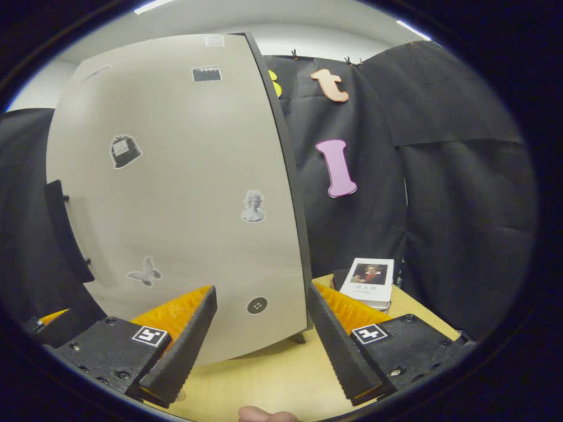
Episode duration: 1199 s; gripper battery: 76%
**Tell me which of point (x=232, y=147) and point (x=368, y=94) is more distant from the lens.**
point (x=368, y=94)

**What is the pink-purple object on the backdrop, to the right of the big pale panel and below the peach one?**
A letter I shape

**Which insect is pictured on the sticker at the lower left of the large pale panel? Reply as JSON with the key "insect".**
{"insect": "butterfly"}

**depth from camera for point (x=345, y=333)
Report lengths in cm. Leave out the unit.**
7.6

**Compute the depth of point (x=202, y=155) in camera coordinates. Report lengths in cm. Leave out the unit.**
20.1

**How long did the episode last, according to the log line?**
1199 s

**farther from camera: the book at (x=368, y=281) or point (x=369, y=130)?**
point (x=369, y=130)

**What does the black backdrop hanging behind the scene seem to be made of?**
It seems to be made of fabric.

